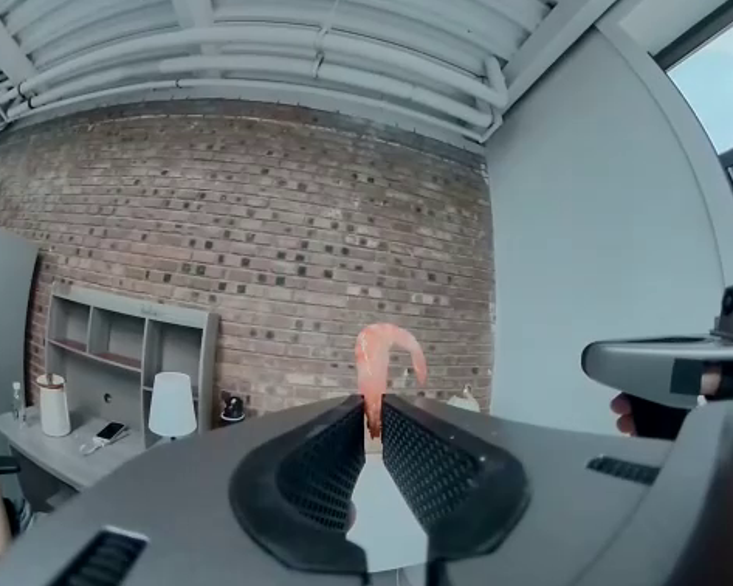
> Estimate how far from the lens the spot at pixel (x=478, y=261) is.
1271 mm
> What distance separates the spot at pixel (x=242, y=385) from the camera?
899 mm
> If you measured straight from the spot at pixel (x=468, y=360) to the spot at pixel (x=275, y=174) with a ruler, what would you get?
1391 mm
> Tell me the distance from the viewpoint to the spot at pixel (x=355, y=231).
1113 mm
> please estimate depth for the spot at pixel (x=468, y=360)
1166 mm
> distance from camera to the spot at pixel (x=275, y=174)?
1060 mm
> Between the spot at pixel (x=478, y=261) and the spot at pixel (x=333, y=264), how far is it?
824 mm
